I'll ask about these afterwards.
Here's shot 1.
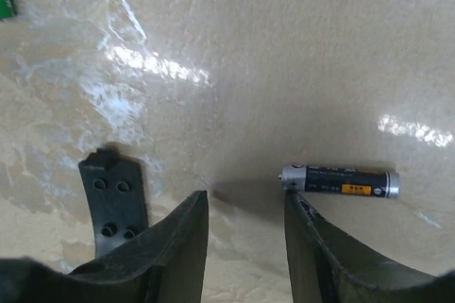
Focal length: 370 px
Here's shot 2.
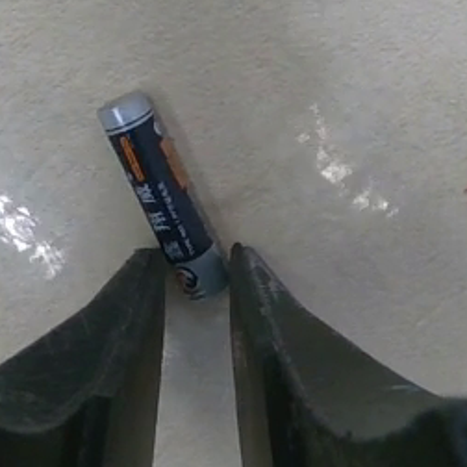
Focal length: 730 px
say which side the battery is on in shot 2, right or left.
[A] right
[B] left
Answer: [B] left
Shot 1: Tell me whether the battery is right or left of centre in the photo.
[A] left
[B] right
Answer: [B] right
